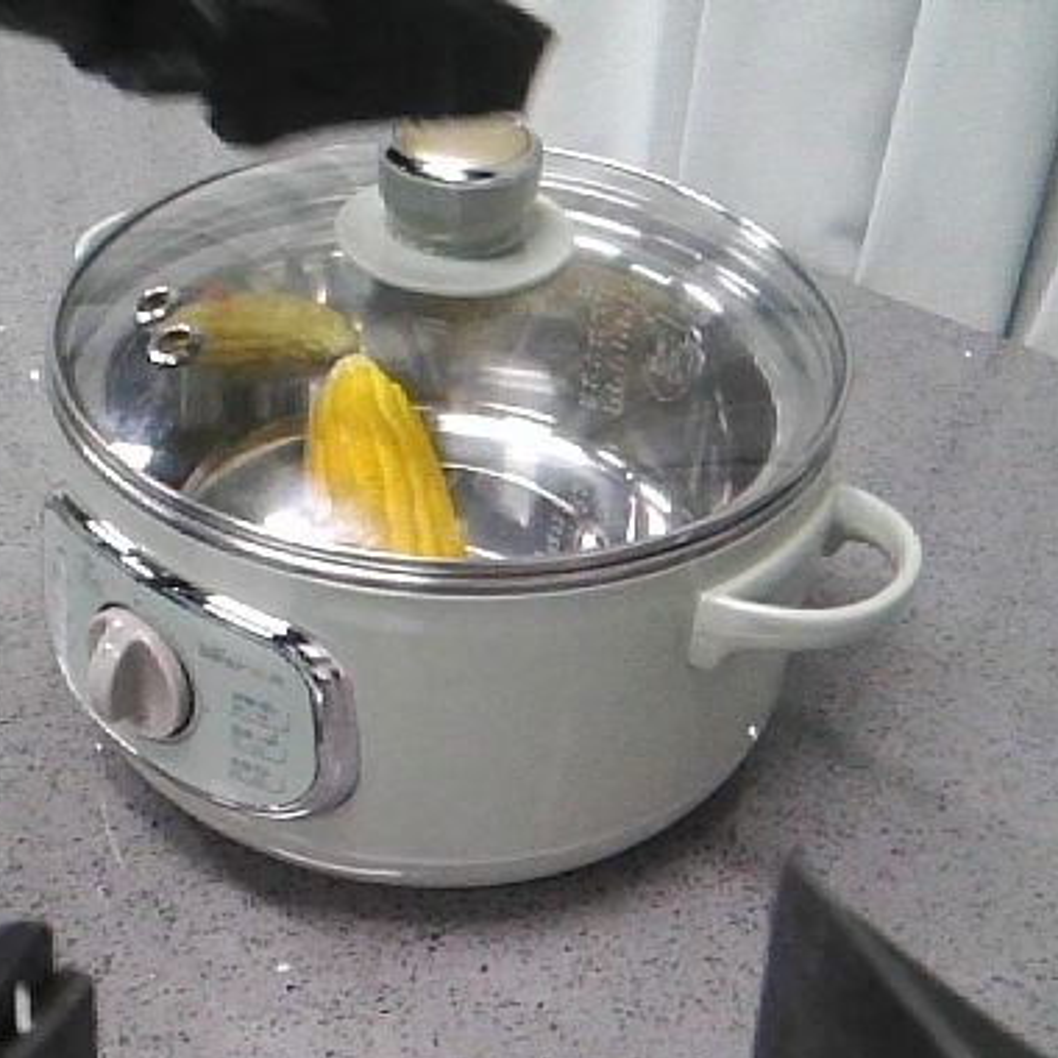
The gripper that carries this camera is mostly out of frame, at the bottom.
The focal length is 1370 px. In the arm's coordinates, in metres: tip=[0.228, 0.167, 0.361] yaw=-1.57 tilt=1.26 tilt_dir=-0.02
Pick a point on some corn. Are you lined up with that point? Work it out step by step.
Corn: at (374, 466)
Where the gripper would land, going straight down: below the image
Gap right in the image ≈ -0.005 m
Gap up in the image ≈ 0.312 m
Image right, in the arm's axes = (cos(yaw), sin(yaw)) = (cos(-1.57), sin(-1.57)) = (0.001, -1.000)
Image up, in the arm's axes = (-sin(yaw), cos(yaw)) = (1.000, 0.001)
Move = gap right * image right + gap up * image up = -0.005 * (0.001, -1.000) + 0.312 * (1.000, 0.001) = (0.312, 0.005) m
Target = tip + move = (0.228, 0.167) + (0.312, 0.005) = (0.540, 0.172) m
Distance to move = sqrt(0.312^2 + 0.005^2) = 0.312 m
Lined up (within 0.02 m)? 0.312 >= 0.02, so no
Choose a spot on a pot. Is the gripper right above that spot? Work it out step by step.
Pot: at (435, 767)
Where the gripper would land, going straight down: below the image
Gap right in the image ≈ 0.013 m
Gap up in the image ≈ 0.196 m
Image right, in the arm's axes = (cos(yaw), sin(yaw)) = (cos(-1.57), sin(-1.57)) = (0.001, -1.000)
Image up, in the arm's axes = (-sin(yaw), cos(yaw)) = (1.000, 0.001)
Move = gap right * image right + gap up * image up = 0.013 * (0.001, -1.000) + 0.196 * (1.000, 0.001) = (0.196, -0.013) m
Target = tip + move = (0.228, 0.167) + (0.196, -0.013) = (0.424, 0.154) m
Distance to move = sqrt(0.196^2 + (-0.013)^2) = 0.196 m
Lined up (within 0.02 m)? 0.196 >= 0.02, so no
